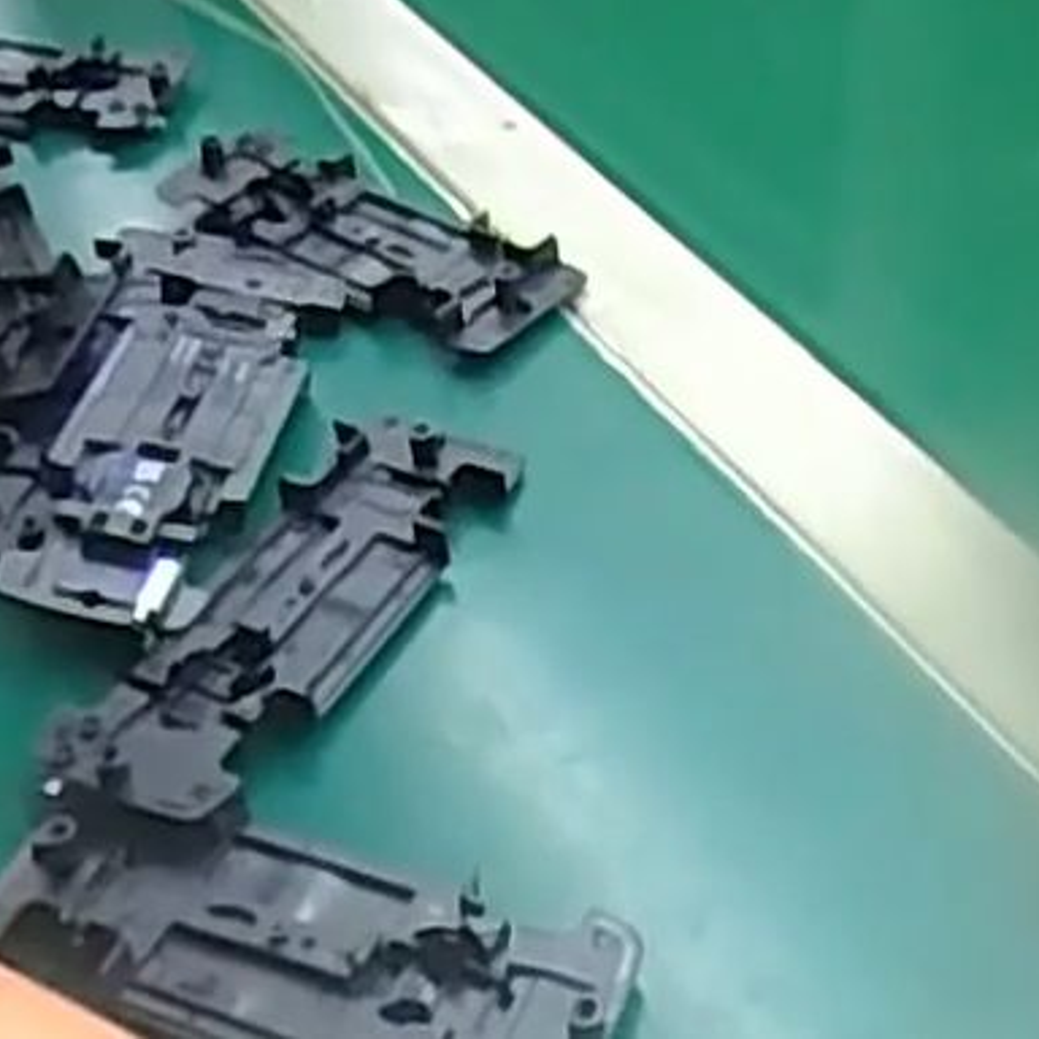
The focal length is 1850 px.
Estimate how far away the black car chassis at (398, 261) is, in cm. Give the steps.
Edge pixels: (178, 167), (549, 315)
True span ≈ 11.0 cm
Span in pixels = √((549 - 178)² + (315 - 167)²) = 399 px
Depth = focal length · true span / span in pixels = 1850 · 11.0 / 399 = 51.0 cm
